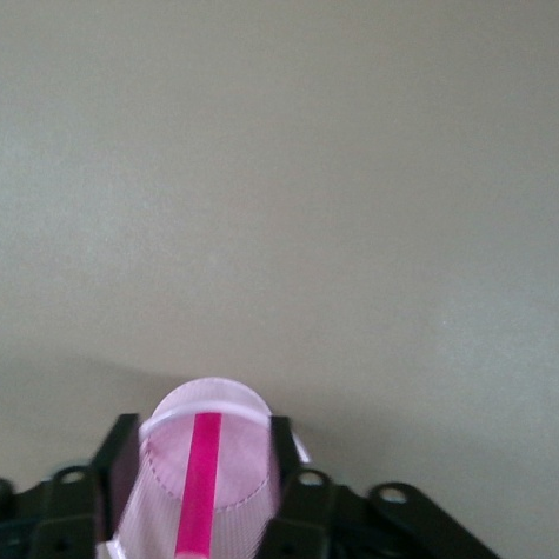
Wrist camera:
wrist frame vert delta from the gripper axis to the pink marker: Down by 1.3 inches.
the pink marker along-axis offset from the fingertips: 1.0 inches.
